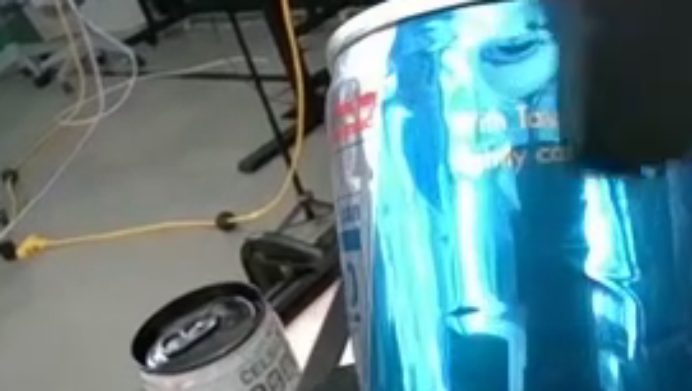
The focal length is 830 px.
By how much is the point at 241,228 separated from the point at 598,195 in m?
2.741

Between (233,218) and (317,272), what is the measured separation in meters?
2.249

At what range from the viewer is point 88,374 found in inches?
91.68

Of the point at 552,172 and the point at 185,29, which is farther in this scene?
the point at 185,29

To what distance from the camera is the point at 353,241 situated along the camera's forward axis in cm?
9.7

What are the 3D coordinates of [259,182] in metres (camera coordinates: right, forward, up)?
(-0.301, 3.073, 0.041)

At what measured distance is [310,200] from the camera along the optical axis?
2.674m

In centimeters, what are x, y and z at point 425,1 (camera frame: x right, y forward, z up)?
(0.9, 8.8, 2.0)

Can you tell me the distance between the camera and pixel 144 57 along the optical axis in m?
4.976

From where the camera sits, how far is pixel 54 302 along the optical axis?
274.7 centimetres

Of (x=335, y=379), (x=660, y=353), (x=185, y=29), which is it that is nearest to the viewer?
(x=660, y=353)

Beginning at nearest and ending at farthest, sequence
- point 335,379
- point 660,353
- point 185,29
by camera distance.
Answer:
point 660,353, point 335,379, point 185,29

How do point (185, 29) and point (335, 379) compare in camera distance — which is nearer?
point (335, 379)

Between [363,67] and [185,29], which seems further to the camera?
[185,29]

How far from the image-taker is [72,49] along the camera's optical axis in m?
4.981

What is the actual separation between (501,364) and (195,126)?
3768 millimetres

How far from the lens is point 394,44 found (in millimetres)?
90

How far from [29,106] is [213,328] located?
4.802m

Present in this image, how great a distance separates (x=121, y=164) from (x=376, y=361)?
3.677 meters

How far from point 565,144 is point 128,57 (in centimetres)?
508.0

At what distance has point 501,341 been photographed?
0.267ft

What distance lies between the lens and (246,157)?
3254 mm

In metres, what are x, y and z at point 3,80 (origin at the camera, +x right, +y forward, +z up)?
(-2.078, 5.490, 0.694)
